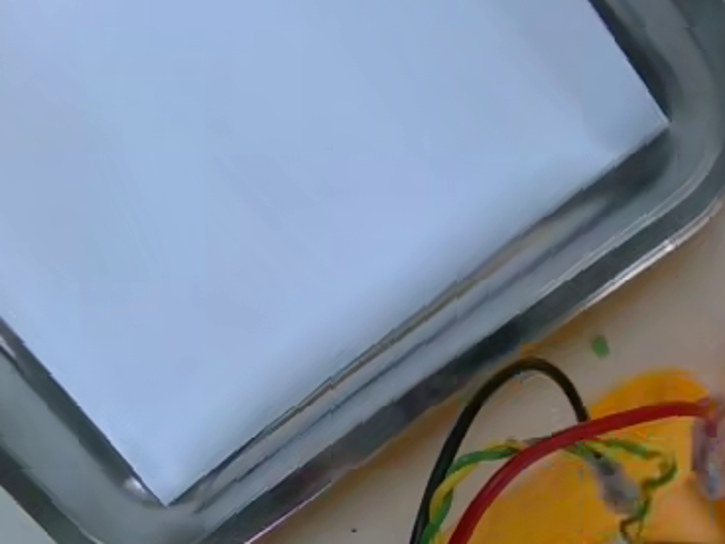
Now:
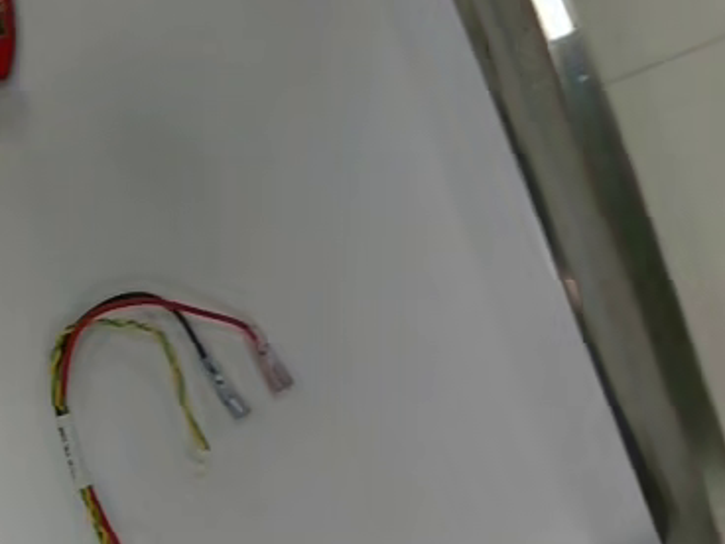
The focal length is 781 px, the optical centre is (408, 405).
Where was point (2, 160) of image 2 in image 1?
out of view
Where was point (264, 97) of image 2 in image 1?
out of view
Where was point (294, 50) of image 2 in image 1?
out of view
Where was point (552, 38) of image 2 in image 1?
out of view
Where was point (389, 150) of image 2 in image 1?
out of view
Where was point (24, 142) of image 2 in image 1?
out of view
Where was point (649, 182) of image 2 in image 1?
out of view
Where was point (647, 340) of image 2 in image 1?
out of view
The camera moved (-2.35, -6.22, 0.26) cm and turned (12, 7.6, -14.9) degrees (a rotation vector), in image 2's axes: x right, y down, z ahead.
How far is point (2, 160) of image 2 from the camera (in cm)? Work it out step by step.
Match in image 1: out of view, so can't triangulate
Estimated depth ≈ 23.2 cm
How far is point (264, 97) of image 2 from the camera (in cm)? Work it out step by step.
Match in image 1: out of view, so can't triangulate
Estimated depth ≈ 23.3 cm
